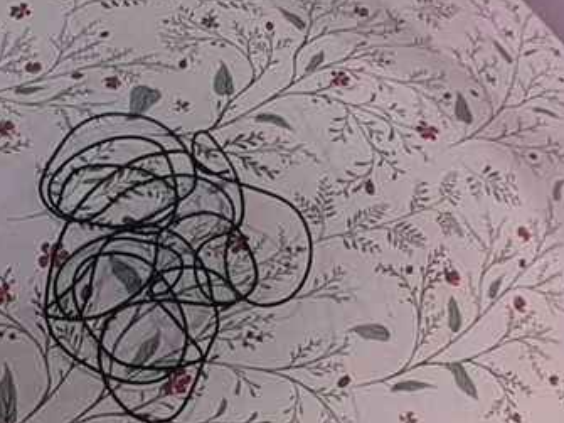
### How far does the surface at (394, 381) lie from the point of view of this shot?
31.7 cm

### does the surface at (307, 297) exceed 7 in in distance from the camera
Yes

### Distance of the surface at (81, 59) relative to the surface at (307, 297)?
21.7 cm

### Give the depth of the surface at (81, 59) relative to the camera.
36.5 cm

